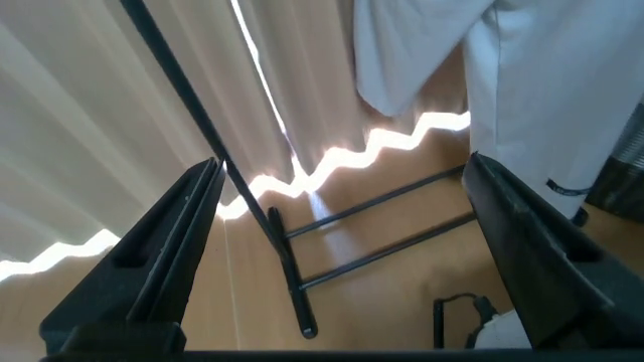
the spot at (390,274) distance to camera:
82.8 cm.
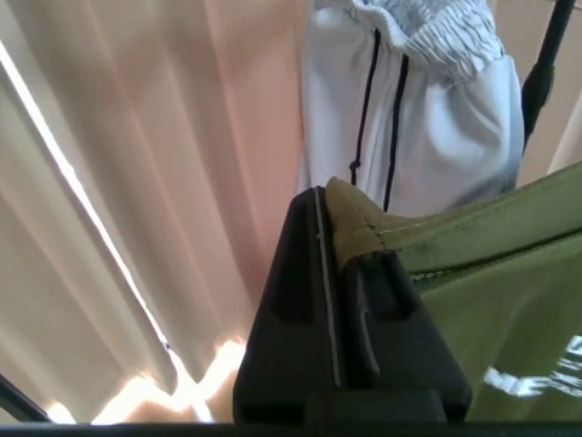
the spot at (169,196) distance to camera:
70.1 cm.
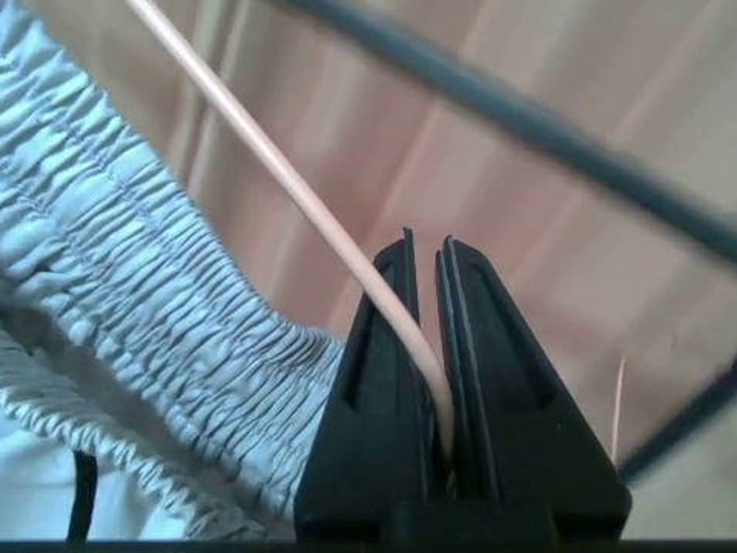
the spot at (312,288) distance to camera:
74.5 cm.
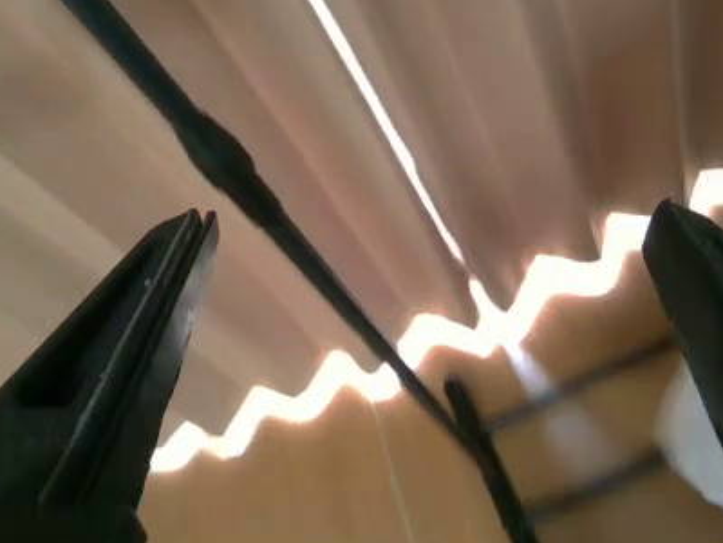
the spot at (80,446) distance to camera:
10.3 cm.
